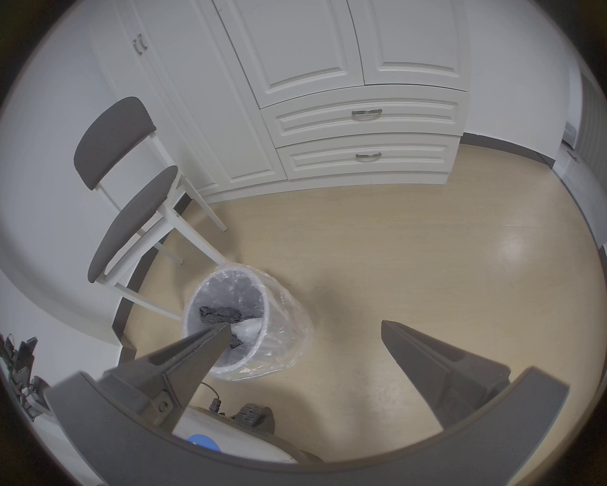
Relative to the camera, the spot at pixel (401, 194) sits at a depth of 667 millimeters.
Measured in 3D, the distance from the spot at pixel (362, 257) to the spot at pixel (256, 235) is 481 millimeters.
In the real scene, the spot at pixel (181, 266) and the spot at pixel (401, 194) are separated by 1193 millimeters, point to point.
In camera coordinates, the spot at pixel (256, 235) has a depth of 762 millimeters.
